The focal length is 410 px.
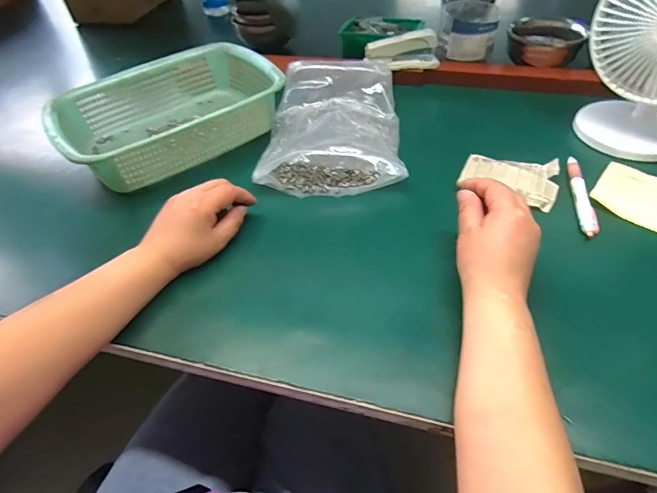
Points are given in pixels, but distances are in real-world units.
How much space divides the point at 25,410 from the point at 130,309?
10.9 cm

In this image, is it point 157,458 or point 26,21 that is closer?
point 157,458

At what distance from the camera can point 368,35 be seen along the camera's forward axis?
751mm

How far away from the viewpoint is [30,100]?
0.951 m

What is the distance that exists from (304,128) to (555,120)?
45.3cm

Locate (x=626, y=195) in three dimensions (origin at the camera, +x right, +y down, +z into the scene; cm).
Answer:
(35.1, -6.1, 47.8)

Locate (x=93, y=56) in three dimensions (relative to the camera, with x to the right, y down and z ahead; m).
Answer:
(-0.546, -0.441, 0.941)

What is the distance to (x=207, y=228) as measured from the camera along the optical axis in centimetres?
41.7

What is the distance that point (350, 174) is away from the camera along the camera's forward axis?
0.526 meters

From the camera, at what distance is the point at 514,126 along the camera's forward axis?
723 millimetres

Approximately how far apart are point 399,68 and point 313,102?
0.182 meters

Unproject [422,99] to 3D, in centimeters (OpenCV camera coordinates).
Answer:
(16.6, -26.0, 71.5)

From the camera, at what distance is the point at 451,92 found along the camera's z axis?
713mm

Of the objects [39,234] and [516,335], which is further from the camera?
[39,234]

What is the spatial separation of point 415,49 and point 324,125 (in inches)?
10.44

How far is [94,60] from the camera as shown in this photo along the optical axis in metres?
0.934

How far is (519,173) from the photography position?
0.501 m

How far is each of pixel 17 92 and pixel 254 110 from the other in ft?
2.377

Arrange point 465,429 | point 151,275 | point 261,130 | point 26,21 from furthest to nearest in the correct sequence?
1. point 26,21
2. point 261,130
3. point 151,275
4. point 465,429

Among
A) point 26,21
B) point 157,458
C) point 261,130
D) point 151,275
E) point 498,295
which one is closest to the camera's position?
point 498,295

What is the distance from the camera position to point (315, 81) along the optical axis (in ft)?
2.026

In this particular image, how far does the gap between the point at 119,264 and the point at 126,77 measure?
0.379 m
